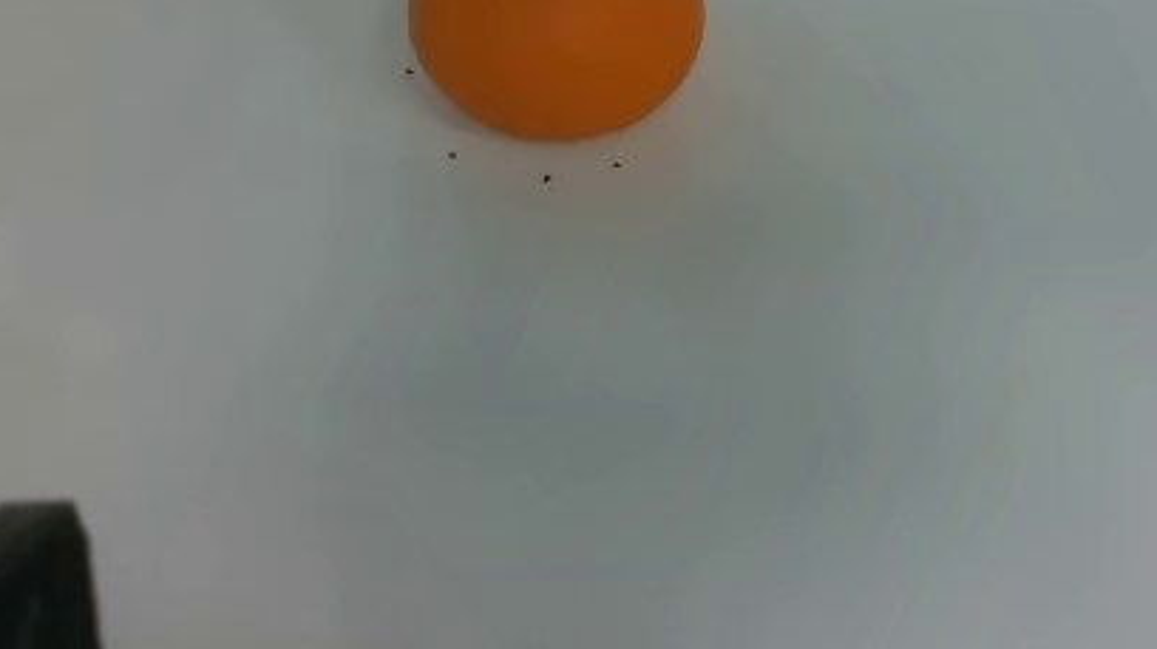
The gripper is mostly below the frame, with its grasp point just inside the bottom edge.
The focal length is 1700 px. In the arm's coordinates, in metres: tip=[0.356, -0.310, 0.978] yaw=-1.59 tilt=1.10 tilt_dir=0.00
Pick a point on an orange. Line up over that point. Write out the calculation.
Orange: pixel (557, 12)
Going straight down, the gripper lands: below the picture
Offset right in the picture ≈ -0.038 m
Offset up in the picture ≈ 0.257 m
Picture right, in the arm's axes = (cos(yaw), sin(yaw)) = (cos(-1.59), sin(-1.59)) = (-0.019, -1.000)
Picture up, in the arm's axes = (-sin(yaw), cos(yaw)) = (1.000, -0.019)
Move = offset right × picture right + offset up × picture up = -0.038 × (-0.019, -1.000) + 0.257 × (1.000, -0.019) = (0.258, 0.033) m
Goal = tip + move = (0.356, -0.310) + (0.258, 0.033) = (0.614, -0.277) m
Distance to move = √(0.258² + 0.033²) = 0.260 m
Lined up before the move (within 0.02 m)? 0.260 ≥ 0.02, so no
